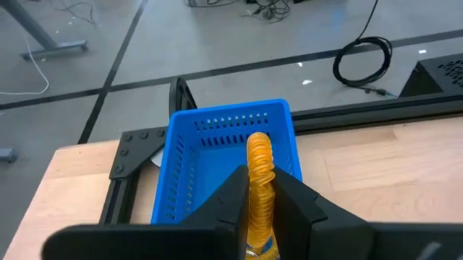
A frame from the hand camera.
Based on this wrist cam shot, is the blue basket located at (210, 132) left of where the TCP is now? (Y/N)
Y
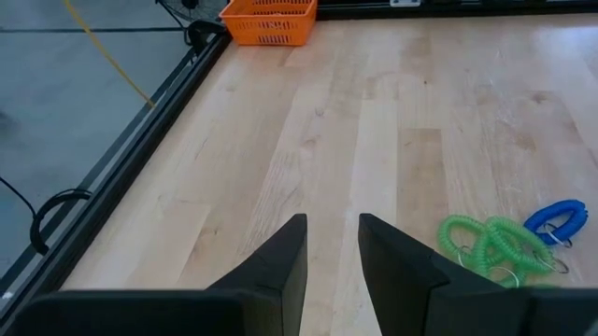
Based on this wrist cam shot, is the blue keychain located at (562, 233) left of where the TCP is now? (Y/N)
N
